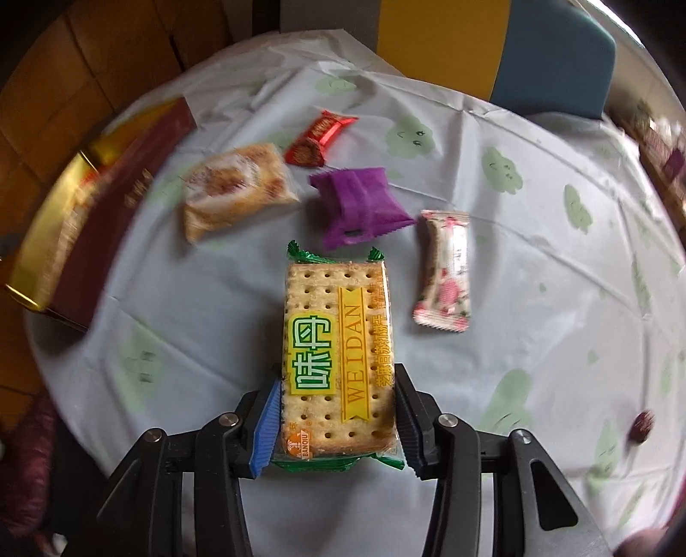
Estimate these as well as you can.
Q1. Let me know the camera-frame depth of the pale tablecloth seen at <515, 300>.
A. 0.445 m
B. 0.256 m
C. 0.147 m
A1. C. 0.147 m

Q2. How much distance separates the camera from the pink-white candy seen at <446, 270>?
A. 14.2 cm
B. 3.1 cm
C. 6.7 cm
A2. A. 14.2 cm

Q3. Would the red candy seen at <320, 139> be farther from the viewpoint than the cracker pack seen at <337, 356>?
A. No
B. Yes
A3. B. Yes

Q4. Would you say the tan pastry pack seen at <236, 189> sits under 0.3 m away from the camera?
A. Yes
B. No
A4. A. Yes

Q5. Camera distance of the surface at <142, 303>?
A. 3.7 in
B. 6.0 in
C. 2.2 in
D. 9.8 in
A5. B. 6.0 in

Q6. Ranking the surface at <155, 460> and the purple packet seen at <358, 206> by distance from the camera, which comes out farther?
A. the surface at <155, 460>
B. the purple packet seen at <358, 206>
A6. B. the purple packet seen at <358, 206>

